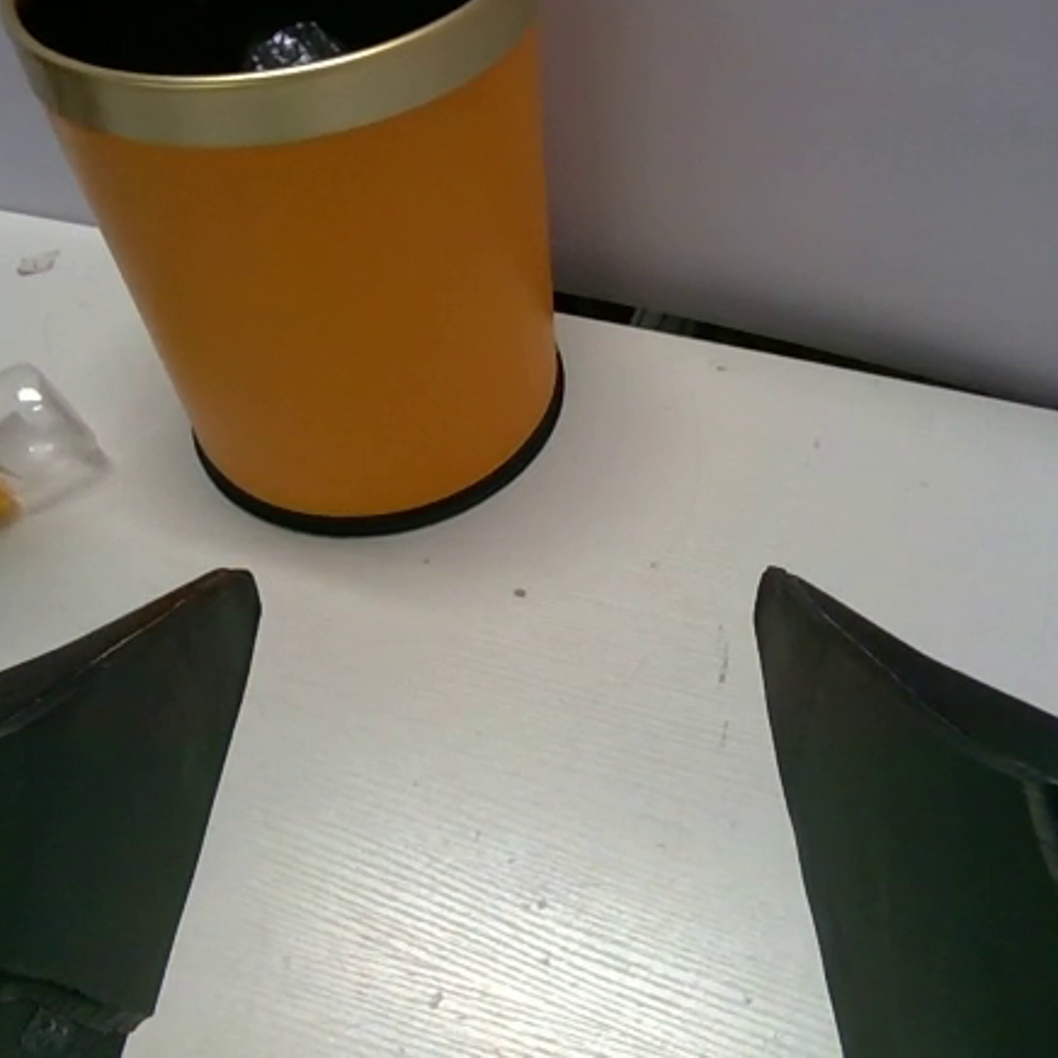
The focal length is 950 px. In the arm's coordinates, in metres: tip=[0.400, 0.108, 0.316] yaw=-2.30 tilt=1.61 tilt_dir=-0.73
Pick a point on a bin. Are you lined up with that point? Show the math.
Bin: pixel (314, 209)
Where the gripper would land, going straight down: (565, 1031)
Offset right in the picture ~ -0.091 m
Offset up in the picture ~ 0.246 m
Picture right, in the arm's axes = (cos(yaw), sin(yaw)) = (cos(-2.30), sin(-2.30)) = (-0.666, -0.746)
Picture up, in the arm's axes = (-sin(yaw), cos(yaw)) = (0.746, -0.666)
Move = offset right * picture right + offset up * picture up = -0.091 * (-0.666, -0.746) + 0.246 * (0.746, -0.666) = (0.244, -0.096) m
Target = tip + move = (0.400, 0.108) + (0.244, -0.096) = (0.644, 0.012) m
Distance to move = sqrt(0.244**2 + (-0.096)**2) = 0.262 m
Lined up (within 0.02 m)? 0.262 >= 0.02, so no
